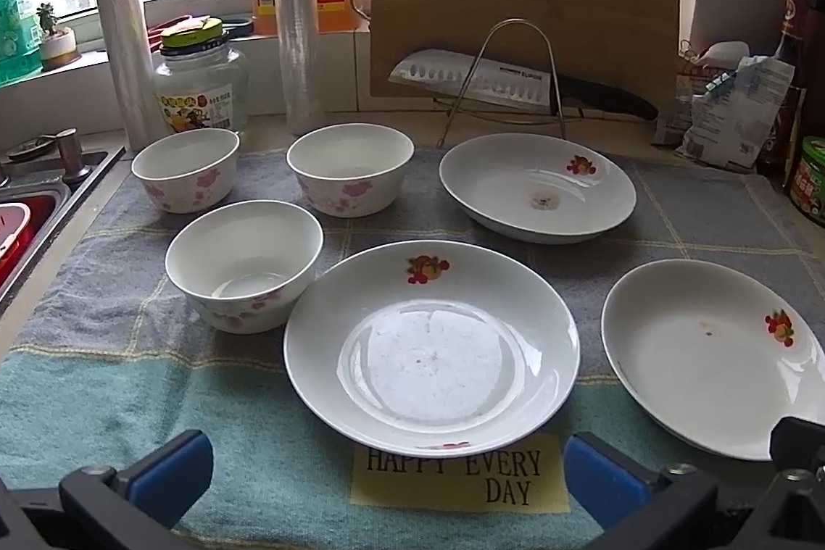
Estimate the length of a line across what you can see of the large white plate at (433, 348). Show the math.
Actual span ≈ 18.1 cm
Edges: (284, 339), (578, 358)
Span in pixels = sqrt((578 - 284)^2 + (358 - 339)^2) = 295 px
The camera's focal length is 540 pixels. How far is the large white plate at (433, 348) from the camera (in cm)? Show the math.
Distance = focal length * actual span / span in pixels = 540 * 18.1 / 295 = 33.1 cm
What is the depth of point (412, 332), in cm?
36.7
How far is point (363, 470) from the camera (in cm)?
29.7
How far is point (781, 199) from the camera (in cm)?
52.0
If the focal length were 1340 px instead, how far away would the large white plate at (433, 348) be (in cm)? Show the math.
Distance = focal length * actual span / span in pixels = 1340 * 18.1 / 295 = 82.2 cm
